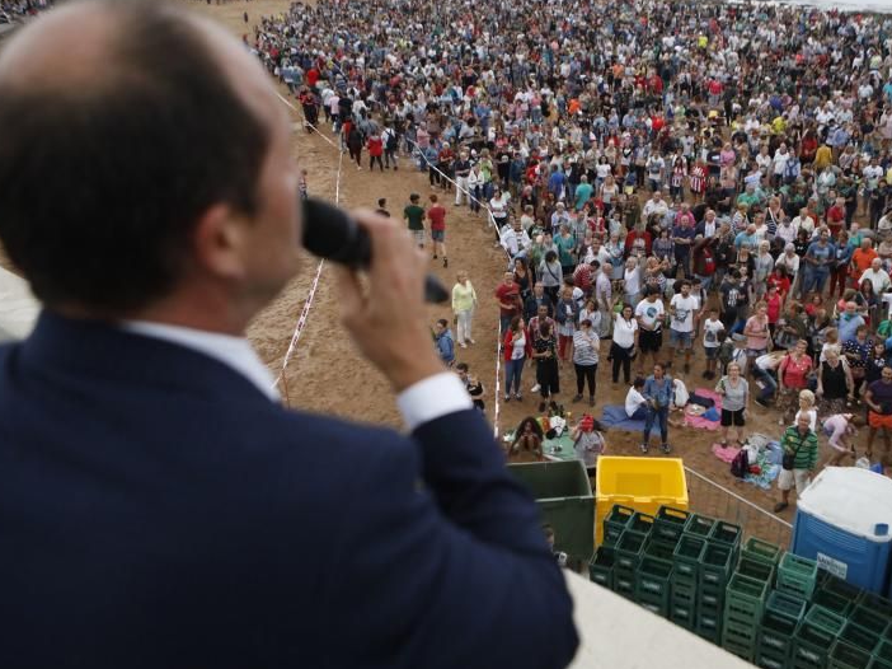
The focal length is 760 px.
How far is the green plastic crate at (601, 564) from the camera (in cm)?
721.5
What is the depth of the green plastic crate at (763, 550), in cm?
727.7
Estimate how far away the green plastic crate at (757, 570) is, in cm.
717.2
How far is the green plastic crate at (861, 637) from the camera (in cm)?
640.2
